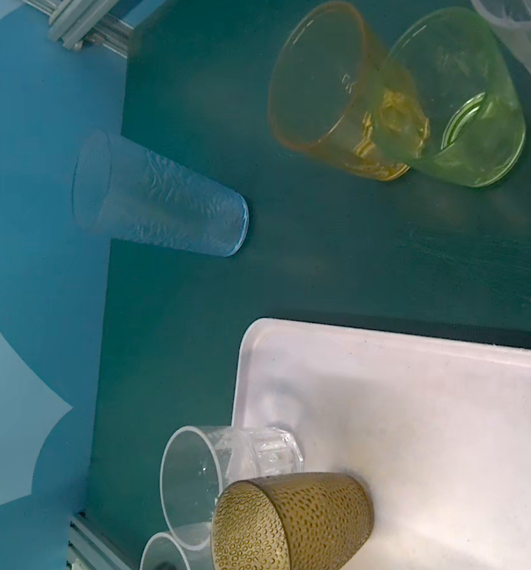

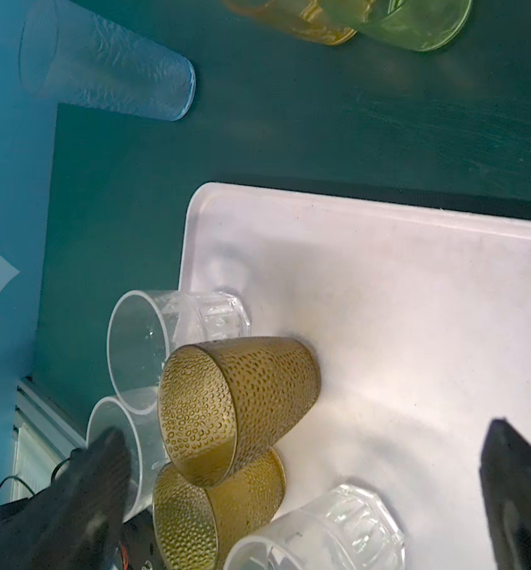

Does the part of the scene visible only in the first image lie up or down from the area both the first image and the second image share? up
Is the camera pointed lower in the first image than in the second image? no
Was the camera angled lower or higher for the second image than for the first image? lower
